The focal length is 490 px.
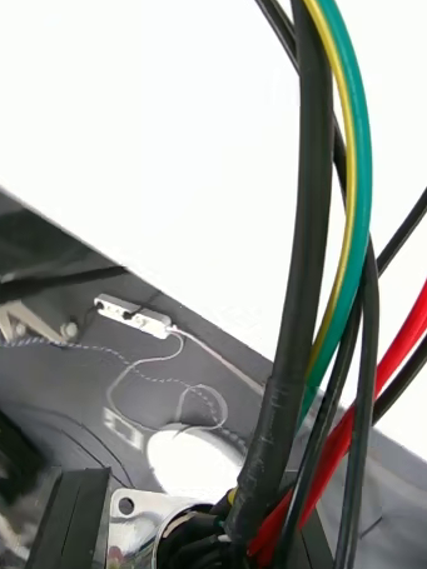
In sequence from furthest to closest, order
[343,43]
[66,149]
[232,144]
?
[66,149] > [232,144] > [343,43]

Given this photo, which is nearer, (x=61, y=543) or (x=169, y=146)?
(x=61, y=543)

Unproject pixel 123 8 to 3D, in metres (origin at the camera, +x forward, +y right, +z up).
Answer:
(0.268, -0.051, 0.156)

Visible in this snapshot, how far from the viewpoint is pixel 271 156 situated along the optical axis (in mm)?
264

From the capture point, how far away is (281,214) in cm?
27.8

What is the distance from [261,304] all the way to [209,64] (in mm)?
148

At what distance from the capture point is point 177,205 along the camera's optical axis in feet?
1.038

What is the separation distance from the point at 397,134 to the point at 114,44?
17.1cm

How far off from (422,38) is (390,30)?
0.045ft

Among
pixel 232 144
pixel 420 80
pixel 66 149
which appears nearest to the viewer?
pixel 420 80

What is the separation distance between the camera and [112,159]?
1.077 feet

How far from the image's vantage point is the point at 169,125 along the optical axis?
0.950 feet

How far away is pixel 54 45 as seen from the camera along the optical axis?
30.8 cm

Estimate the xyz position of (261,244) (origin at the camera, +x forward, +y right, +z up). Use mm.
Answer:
(295, 28, 24)

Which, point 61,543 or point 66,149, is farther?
point 66,149

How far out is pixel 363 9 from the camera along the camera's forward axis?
206 millimetres

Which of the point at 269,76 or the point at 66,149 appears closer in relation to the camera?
the point at 269,76

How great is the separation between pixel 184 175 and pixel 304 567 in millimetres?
250

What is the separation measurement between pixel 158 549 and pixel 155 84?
256 millimetres

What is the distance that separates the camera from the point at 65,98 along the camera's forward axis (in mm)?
324

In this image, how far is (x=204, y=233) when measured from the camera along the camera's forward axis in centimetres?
31.5

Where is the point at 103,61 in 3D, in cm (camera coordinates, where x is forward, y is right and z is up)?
(29.3, -6.8, 13.7)

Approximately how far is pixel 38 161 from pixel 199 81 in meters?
0.167
